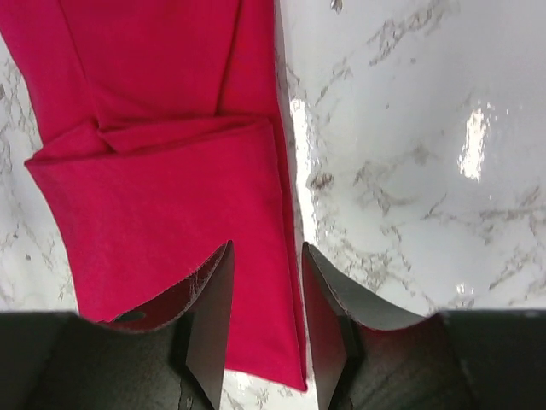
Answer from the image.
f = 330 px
Please tell me the depth of the cloth @ (180, 171) as seen from the camera. Give it in cm. approx. 20.4 cm
Where along the depth axis is the point at (498, 125), counting from the camera? Give it in cm. approx. 13.7 cm
Compute the depth of the point at (221, 160) in camera coordinates. Give it in cm. approx. 18.8 cm
How far is the point at (484, 38) from where the picture was taken? Give it in cm. approx. 13.0 cm
The cloth @ (180, 171) from the point at (484, 38), distance? Give it in cm. approx. 16.4 cm
Work out how far the point at (498, 125) is from the point at (221, 160). Give it in cm. approx. 13.3 cm
